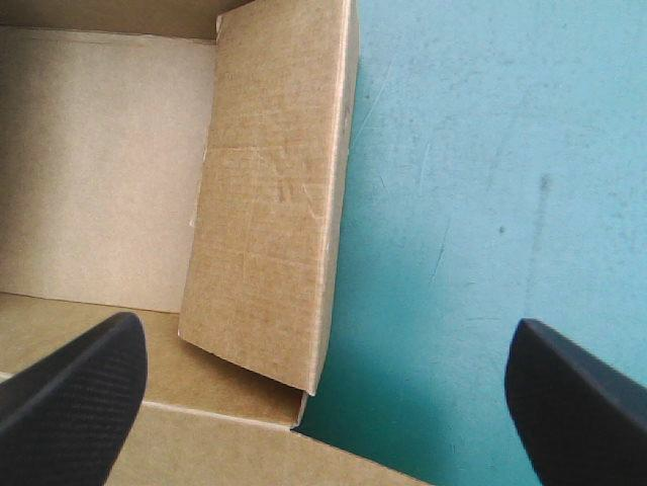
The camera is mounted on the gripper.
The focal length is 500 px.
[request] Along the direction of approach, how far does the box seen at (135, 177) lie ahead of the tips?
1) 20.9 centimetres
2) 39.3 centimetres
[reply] 1
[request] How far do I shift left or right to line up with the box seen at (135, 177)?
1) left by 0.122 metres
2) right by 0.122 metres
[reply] 1
